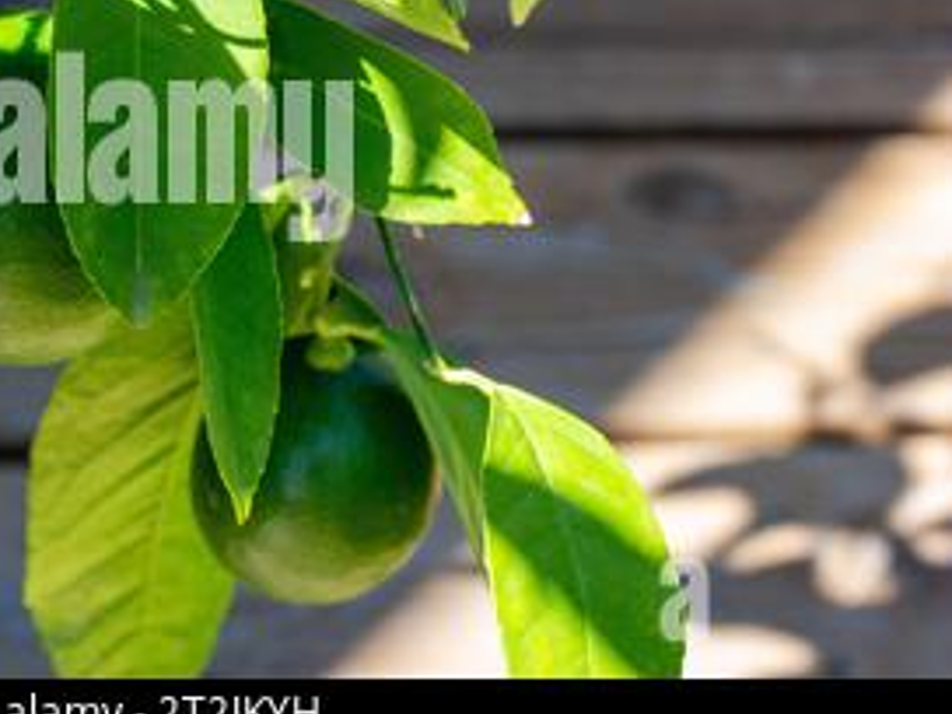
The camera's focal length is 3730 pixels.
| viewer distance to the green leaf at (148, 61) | 0.554 m |
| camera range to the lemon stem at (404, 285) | 0.653 m |
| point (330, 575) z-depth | 0.718 m |
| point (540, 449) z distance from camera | 0.616 m |
